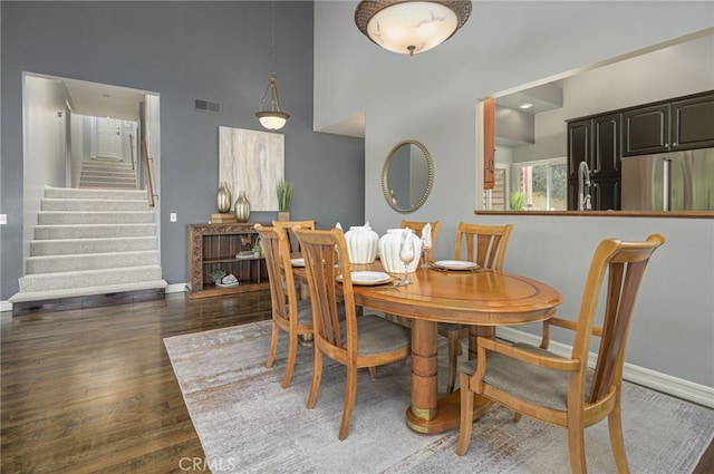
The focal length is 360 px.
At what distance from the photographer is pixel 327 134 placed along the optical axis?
6.36 metres

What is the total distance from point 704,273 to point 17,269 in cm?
620

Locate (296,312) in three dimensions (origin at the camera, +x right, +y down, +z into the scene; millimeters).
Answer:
(-380, 474, 2242)

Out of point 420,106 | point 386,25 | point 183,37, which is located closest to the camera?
point 386,25

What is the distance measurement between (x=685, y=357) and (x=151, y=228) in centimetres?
596

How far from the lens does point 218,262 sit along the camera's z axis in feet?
16.9

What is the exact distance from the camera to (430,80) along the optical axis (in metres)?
3.92

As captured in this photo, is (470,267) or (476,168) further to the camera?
(476,168)

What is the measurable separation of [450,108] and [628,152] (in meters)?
2.52

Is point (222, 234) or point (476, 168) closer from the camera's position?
point (476, 168)

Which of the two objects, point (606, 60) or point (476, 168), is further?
point (476, 168)

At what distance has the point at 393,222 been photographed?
454 cm

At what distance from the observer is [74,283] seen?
427 cm

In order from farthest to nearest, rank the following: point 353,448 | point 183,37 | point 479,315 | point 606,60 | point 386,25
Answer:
1. point 183,37
2. point 606,60
3. point 386,25
4. point 353,448
5. point 479,315

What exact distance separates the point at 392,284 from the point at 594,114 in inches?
191

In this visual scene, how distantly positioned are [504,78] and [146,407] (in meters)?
3.62

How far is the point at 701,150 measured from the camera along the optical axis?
3828 mm

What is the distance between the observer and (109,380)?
2.34m

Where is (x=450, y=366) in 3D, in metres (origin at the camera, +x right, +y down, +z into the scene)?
(0.56, 0.78, 2.17)

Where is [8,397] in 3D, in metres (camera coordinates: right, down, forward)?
(-2.06, 0.95, 2.12)

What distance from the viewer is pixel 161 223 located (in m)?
4.96

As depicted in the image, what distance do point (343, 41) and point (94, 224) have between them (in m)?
4.46

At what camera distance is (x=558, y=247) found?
2.84 meters
